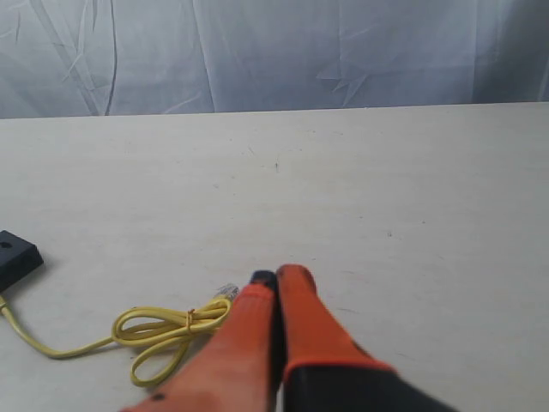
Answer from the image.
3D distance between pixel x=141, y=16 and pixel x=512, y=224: 67.3 cm.
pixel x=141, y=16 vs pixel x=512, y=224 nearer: Pixel x=512, y=224.
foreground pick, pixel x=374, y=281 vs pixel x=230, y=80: Pixel x=374, y=281.
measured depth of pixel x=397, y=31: 69.8 cm.
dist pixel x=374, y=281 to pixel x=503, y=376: 11.3 cm.
